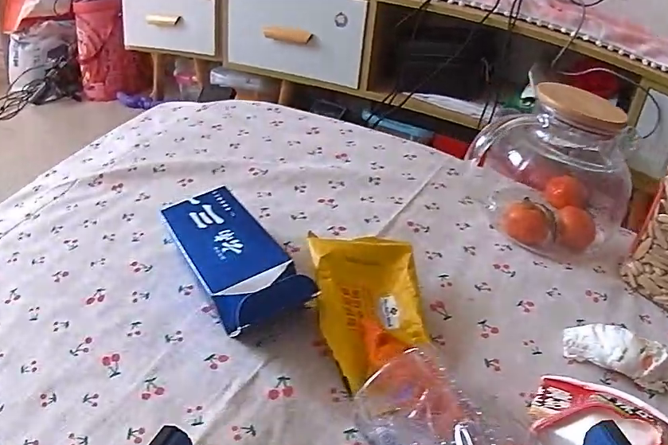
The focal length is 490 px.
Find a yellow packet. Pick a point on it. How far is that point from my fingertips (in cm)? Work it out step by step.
Where the fingertips would meet: at (387, 423), depth ≈ 13.1 cm
Yellow packet: at (369, 291), depth ≈ 31.9 cm
Forward = object depth - fingertip depth = 31.9 - 13.1 = 18.8 cm
Right of the fingertips ≈ -1.3 cm
Down from the fingertips ≈ -3.8 cm
Distance = √(forward² + right² + down²) = √(18.8² + (-1.3)² + (-3.8)²) = 19.2 cm
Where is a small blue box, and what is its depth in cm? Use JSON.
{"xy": [249, 277], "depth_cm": 27.7}
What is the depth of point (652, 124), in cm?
76.8
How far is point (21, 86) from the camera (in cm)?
136.4
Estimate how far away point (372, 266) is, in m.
0.33
